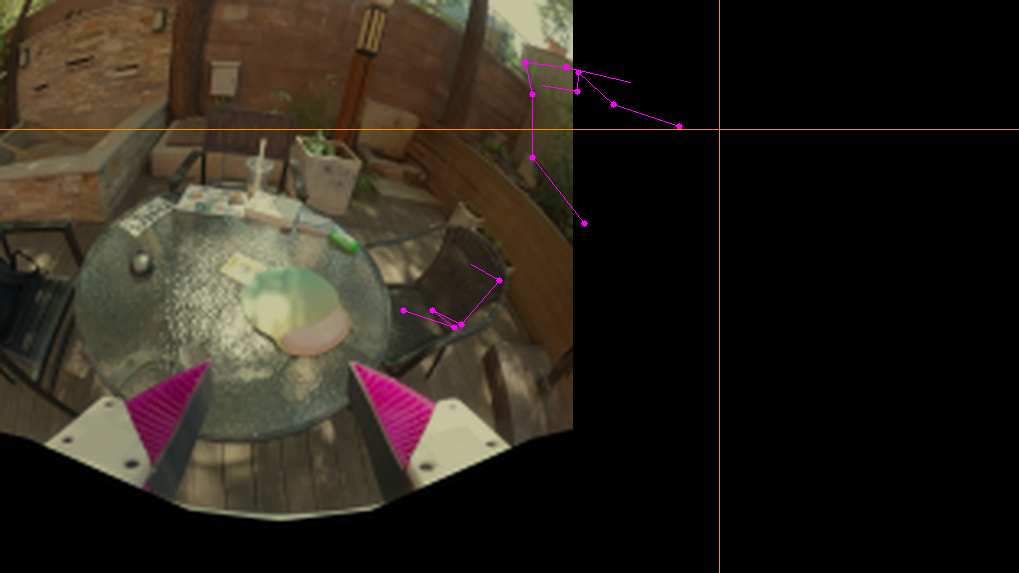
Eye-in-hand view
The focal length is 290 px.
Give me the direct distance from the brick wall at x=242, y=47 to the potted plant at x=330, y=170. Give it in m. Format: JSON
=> {"estimate_m": 2.16}
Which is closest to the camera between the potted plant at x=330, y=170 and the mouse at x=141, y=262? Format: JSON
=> {"estimate": "mouse"}
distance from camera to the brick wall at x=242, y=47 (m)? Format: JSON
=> {"estimate_m": 2.42}
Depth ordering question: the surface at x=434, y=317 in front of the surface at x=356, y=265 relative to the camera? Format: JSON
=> {"estimate": false}
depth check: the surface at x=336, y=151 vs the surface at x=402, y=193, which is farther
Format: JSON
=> {"estimate": "surface at x=402, y=193"}
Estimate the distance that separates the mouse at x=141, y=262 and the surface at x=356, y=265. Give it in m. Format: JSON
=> {"estimate_m": 0.55}
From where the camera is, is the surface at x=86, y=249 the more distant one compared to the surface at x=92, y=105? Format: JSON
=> {"estimate": false}
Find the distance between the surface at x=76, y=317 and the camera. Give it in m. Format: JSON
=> {"estimate_m": 0.49}
